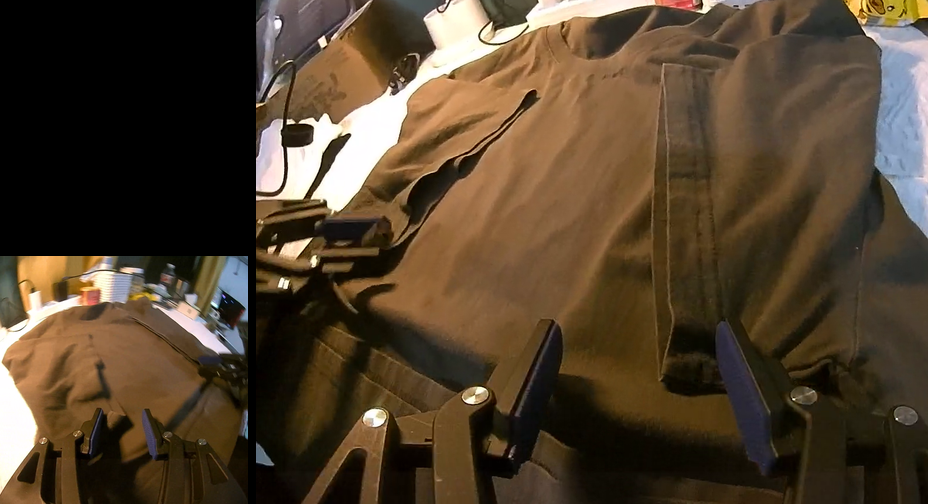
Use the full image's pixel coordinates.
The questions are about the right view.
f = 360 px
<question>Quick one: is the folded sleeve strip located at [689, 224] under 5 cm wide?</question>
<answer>Yes</answer>
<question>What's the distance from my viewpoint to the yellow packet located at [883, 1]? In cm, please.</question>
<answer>20.8 cm</answer>
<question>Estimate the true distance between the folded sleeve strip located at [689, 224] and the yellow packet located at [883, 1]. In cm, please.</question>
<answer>27.6 cm</answer>
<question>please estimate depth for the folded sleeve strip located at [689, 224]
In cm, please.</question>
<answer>15.0 cm</answer>
